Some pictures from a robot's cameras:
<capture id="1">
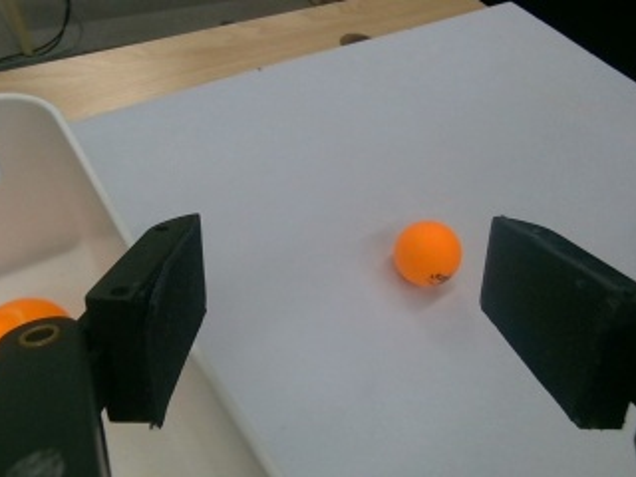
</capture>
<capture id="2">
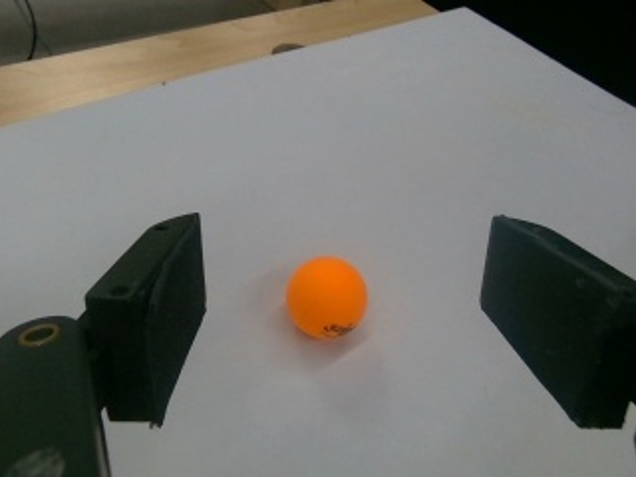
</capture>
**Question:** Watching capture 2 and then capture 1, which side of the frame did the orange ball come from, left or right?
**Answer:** left

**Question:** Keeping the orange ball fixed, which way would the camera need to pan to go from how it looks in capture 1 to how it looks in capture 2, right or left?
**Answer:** right

